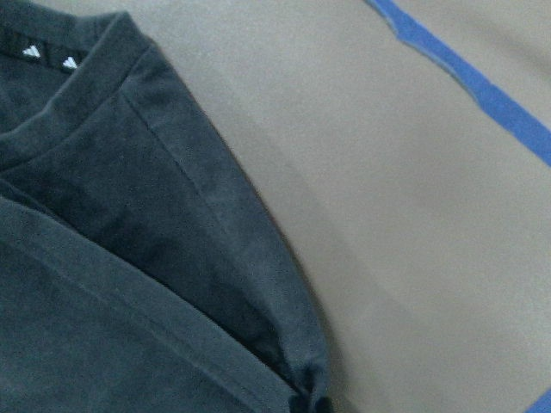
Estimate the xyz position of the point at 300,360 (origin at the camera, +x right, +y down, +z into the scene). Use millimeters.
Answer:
(9, 62, 157)

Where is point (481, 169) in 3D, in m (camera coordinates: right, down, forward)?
(0.079, -0.014, 0.154)

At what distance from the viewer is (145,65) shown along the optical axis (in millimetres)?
157

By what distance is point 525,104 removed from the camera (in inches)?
5.93

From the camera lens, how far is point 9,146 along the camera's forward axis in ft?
0.547

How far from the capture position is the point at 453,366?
0.530ft

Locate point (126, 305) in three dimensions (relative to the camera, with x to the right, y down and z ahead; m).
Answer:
(-0.063, 0.042, 0.166)

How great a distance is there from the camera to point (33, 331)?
0.546ft

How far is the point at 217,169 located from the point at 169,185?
2.2 cm

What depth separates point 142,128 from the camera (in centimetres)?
16.3

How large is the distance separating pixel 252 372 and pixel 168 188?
0.082 m

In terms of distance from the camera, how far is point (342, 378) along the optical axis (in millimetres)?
167

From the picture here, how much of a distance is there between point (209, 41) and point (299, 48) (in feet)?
0.120

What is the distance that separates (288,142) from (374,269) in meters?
0.063

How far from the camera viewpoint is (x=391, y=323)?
16.3 cm

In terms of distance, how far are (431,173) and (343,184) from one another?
0.034 metres

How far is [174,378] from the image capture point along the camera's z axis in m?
0.165

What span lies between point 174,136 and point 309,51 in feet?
0.210
